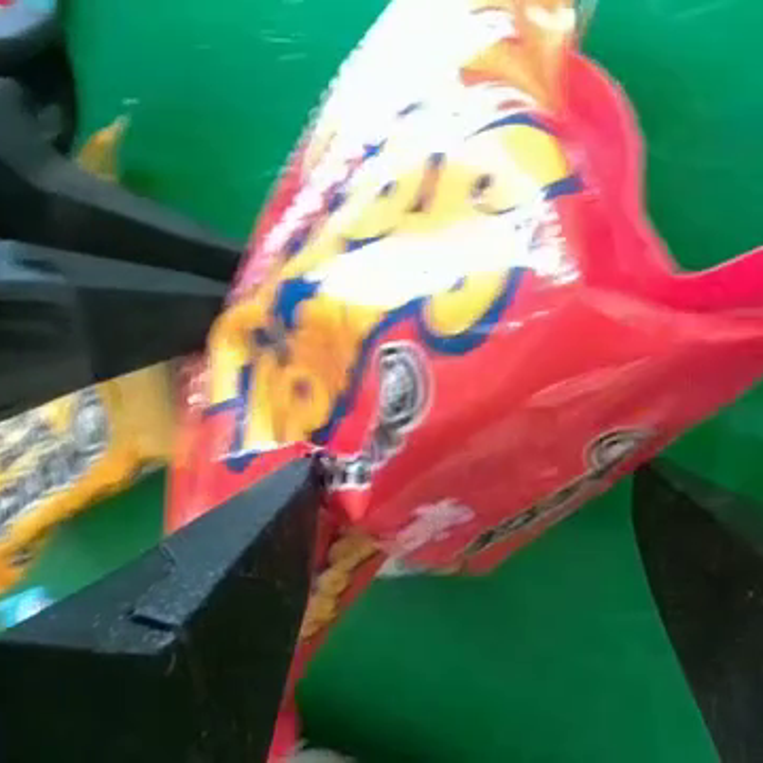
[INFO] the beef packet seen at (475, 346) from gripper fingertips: 0.033 m
